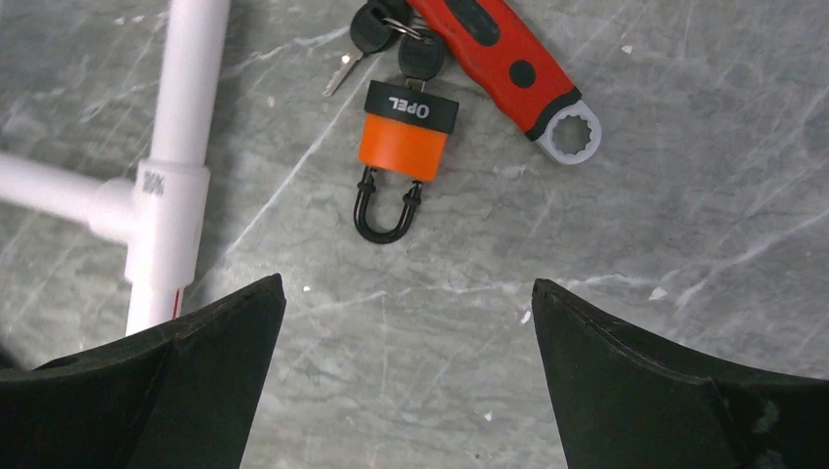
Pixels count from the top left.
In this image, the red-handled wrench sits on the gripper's right.
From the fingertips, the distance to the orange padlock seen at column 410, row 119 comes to 0.09 m.
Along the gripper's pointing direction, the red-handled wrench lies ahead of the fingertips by 0.12 m.
